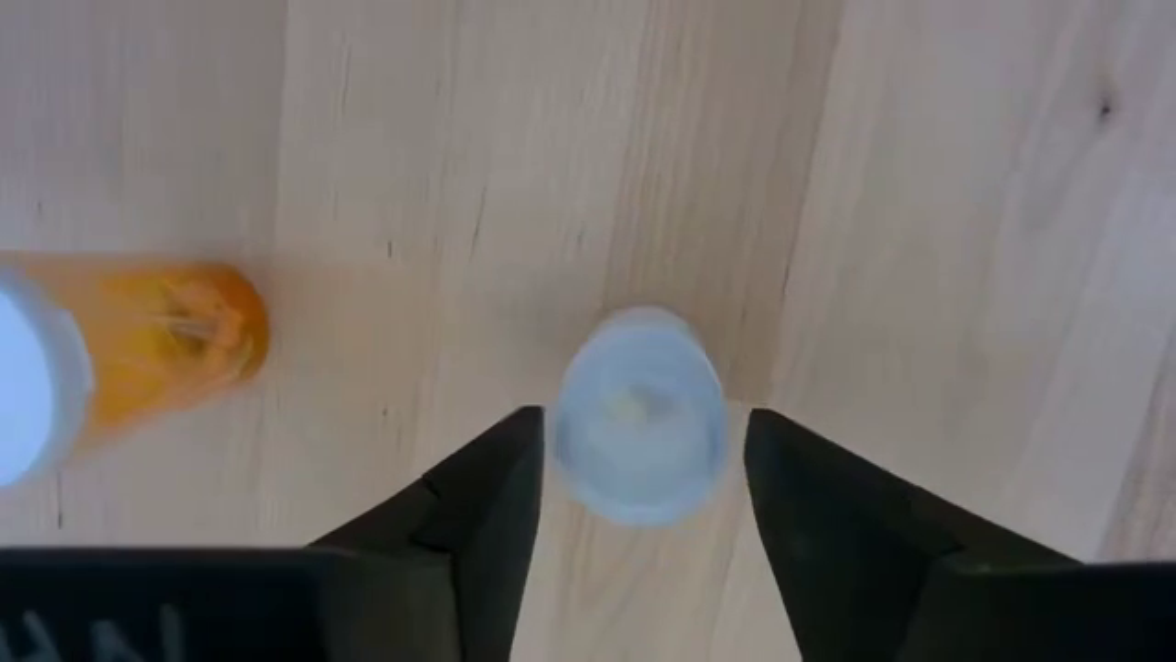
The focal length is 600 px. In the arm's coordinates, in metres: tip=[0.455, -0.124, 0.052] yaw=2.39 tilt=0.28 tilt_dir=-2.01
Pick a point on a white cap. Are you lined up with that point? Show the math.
White cap: at (638, 423)
Spot straight below the gripper: (648, 441)
Offset right in the image: about -0.001 m
Offset up in the image: about 0.004 m
Image right, in the arm's axes = (cos(yaw), sin(yaw)) = (cos(2.39), sin(2.39)) = (-0.731, 0.683)
Image up, in the arm's axes = (-sin(yaw), cos(yaw)) = (-0.683, -0.731)
Move = offset right * image right + offset up * image up = -0.001 * (-0.731, 0.683) + 0.004 * (-0.683, -0.731) = (-0.002, -0.004) m
Target = tip + move = (0.455, -0.124) + (-0.002, -0.004) = (0.453, -0.128) m
Length of the move = sqrt((-0.002)^2 + (-0.004)^2) = 0.004 m
Lined up (within 0.02 m)? 0.004 < 0.02, so yes
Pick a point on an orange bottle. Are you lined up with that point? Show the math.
Orange bottle: at (133, 331)
Spot straight below the gripper: (648, 441)
Offset right in the image: about -0.109 m
Offset up in the image: about 0.019 m
Image right, in the arm's axes = (cos(yaw), sin(yaw)) = (cos(2.39), sin(2.39)) = (-0.731, 0.683)
Image up, in the arm's axes = (-sin(yaw), cos(yaw)) = (-0.683, -0.731)
Move = offset right * image right + offset up * image up = -0.109 * (-0.731, 0.683) + 0.019 * (-0.683, -0.731) = (0.067, -0.088) m
Target = tip + move = (0.455, -0.124) + (0.067, -0.088) = (0.522, -0.212) m
Length of the move = sqrt(0.067^2 + (-0.088)^2) = 0.111 m
Lined up (within 0.02 m)? 0.111 >= 0.02, so no
